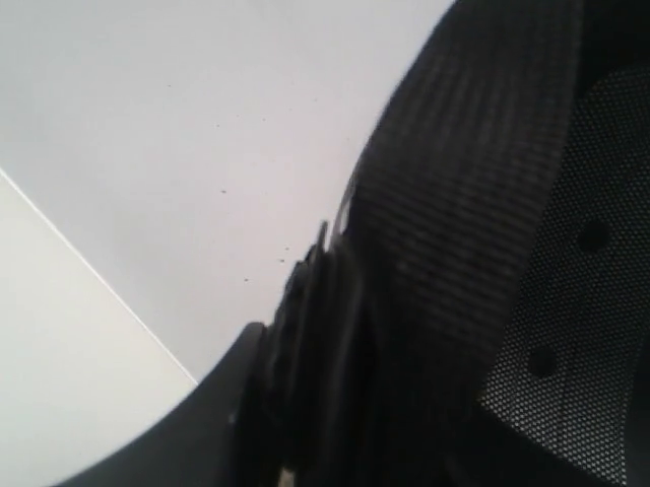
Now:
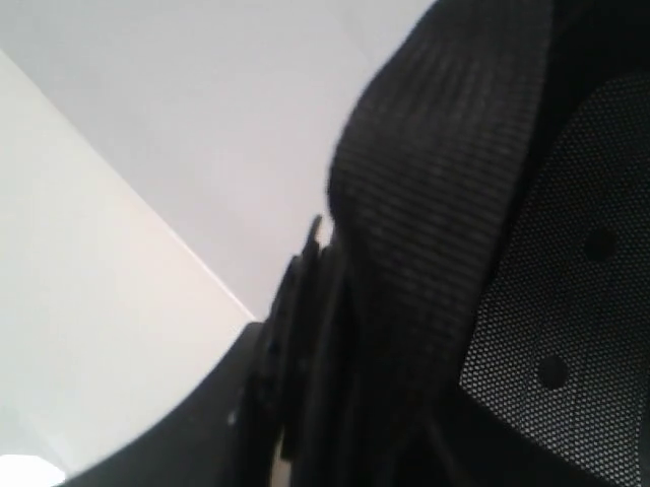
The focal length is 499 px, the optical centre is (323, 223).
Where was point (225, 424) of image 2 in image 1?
on the gripper
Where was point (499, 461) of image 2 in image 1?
on the gripper
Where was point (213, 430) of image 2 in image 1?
on the gripper
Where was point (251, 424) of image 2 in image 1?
on the gripper
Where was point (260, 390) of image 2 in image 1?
on the gripper
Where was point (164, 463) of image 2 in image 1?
on the gripper
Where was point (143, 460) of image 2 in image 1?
on the gripper
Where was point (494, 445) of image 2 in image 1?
on the gripper
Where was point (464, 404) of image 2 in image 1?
on the gripper
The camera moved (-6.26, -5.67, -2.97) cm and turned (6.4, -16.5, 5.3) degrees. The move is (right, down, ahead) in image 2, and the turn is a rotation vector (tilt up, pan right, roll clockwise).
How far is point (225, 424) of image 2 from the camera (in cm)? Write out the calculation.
In image 1: it moves with the camera, so can't triangulate
Depth by eye ≈ 7.6 cm
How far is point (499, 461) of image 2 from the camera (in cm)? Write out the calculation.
In image 1: it moves with the camera, so can't triangulate
Depth by eye ≈ 6.5 cm
